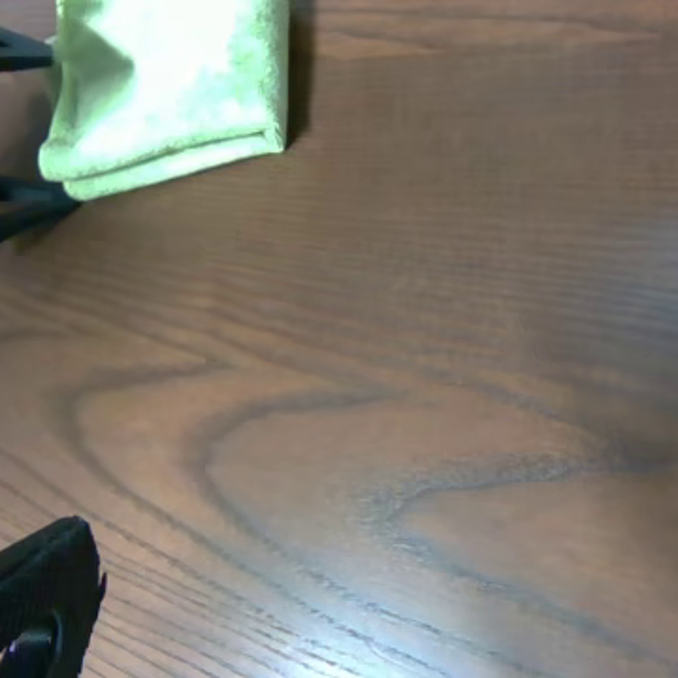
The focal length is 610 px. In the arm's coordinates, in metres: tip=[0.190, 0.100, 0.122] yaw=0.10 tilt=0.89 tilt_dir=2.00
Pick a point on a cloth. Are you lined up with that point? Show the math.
Cloth: at (170, 64)
Going straight down, the gripper lands at: (527, 579)
Error right in the image ≈ -0.158 m
Error up in the image ≈ 0.251 m
Image right, in the arm's axes = (cos(yaw), sin(yaw)) = (cos(0.10), sin(0.10)) = (0.995, 0.100)
Image up, in the arm's axes = (-sin(yaw), cos(yaw)) = (-0.100, 0.995)
Move = error right × image right + error up × image up = -0.158 × (0.995, 0.100) + 0.251 × (-0.100, 0.995) = (-0.182, 0.234) m
Goal = tip + move = (0.190, 0.100) + (-0.182, 0.234) = (0.008, 0.334) m
Length of the move = √((-0.182)² + 0.234²) = 0.296 m
Lined up (within 0.02 m)? 0.296 ≥ 0.02, so no
